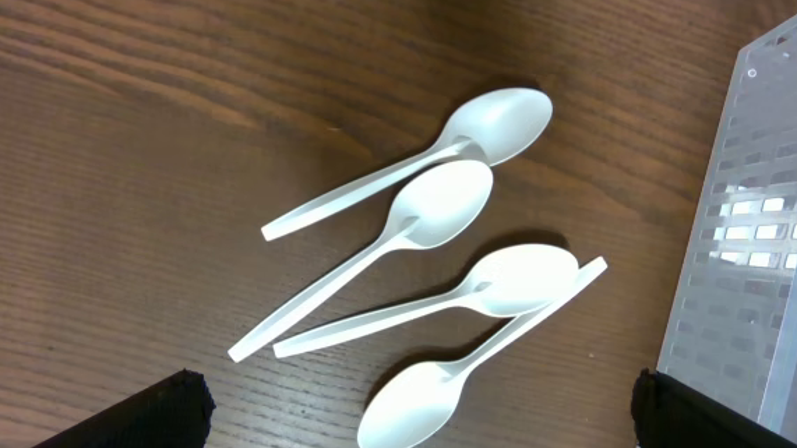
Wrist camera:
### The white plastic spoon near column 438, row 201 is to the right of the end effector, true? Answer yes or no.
yes

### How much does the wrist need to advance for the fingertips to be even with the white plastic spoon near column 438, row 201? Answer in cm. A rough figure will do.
16 centimetres

